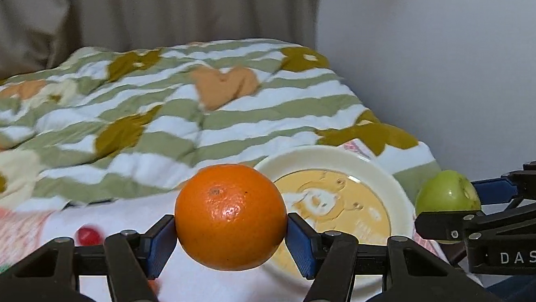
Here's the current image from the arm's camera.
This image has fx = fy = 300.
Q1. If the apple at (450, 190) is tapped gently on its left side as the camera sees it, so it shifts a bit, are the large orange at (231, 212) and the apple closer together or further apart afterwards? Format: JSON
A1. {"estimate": "further apart"}

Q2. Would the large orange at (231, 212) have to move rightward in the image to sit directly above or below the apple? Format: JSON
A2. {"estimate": "yes"}

